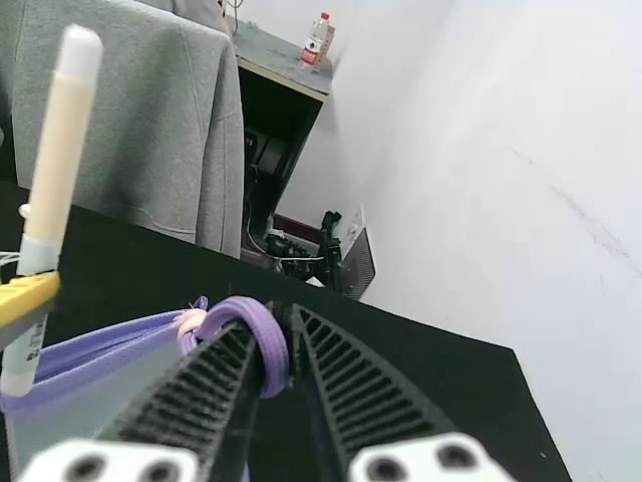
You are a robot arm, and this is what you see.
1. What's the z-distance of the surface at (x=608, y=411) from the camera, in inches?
The camera is 22.5 inches from the surface at (x=608, y=411).
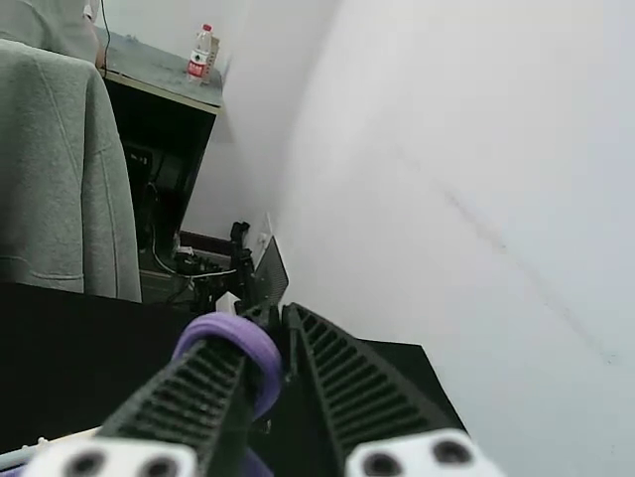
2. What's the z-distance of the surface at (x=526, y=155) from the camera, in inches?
The camera is 26.7 inches from the surface at (x=526, y=155).
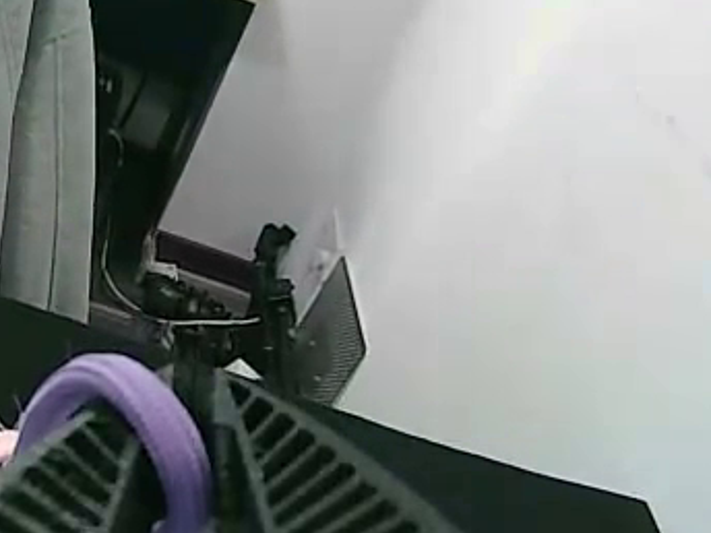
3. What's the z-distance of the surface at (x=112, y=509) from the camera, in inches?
The camera is 3.9 inches from the surface at (x=112, y=509).
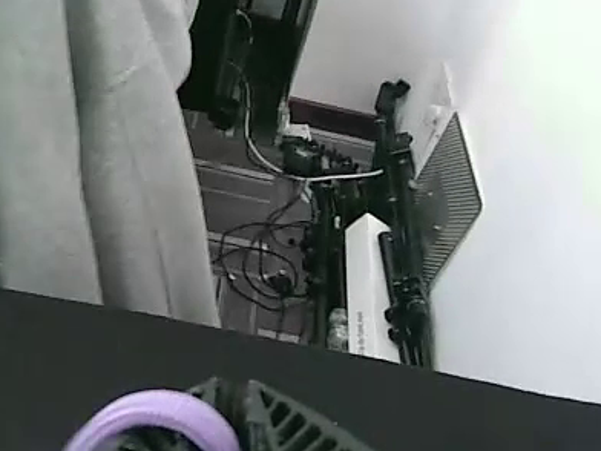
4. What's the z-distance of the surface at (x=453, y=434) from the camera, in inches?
The camera is 16.8 inches from the surface at (x=453, y=434).
